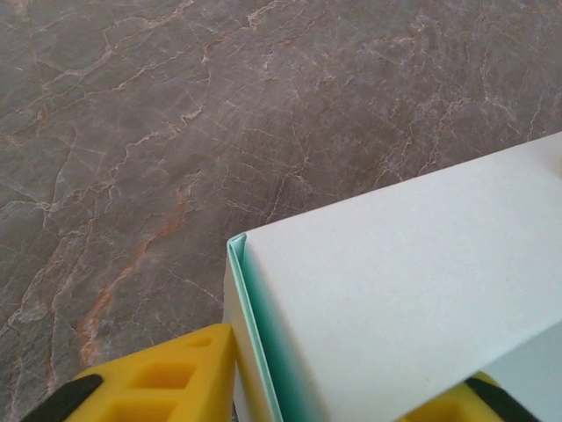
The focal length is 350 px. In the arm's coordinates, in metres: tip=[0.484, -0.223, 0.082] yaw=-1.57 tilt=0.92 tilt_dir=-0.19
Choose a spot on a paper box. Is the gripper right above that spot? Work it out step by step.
Paper box: pixel (370, 301)
Where the gripper would land: (281, 339)
Offset right in the image ≈ 0.017 m
Offset up in the image ≈ 0.006 m
Image right, in the arm's axes = (cos(yaw), sin(yaw)) = (cos(-1.57), sin(-1.57)) = (0.001, -1.000)
Image up, in the arm's axes = (-sin(yaw), cos(yaw)) = (1.000, 0.001)
Move = offset right × image right + offset up × image up = 0.017 × (0.001, -1.000) + 0.006 × (1.000, 0.001) = (0.006, -0.017) m
New position = tip + move = (0.484, -0.223) + (0.006, -0.017) = (0.490, -0.240) m
Distance to move = √(0.006² + (-0.017)²) = 0.018 m
Lined up (within 0.02 m)? 0.018 < 0.02, so yes
